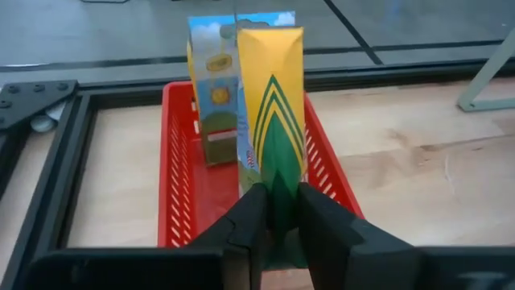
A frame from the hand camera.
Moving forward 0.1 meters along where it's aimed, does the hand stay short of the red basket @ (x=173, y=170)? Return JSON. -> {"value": false}
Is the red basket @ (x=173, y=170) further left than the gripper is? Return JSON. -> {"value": true}
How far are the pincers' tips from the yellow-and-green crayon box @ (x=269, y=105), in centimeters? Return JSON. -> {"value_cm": 3.8}
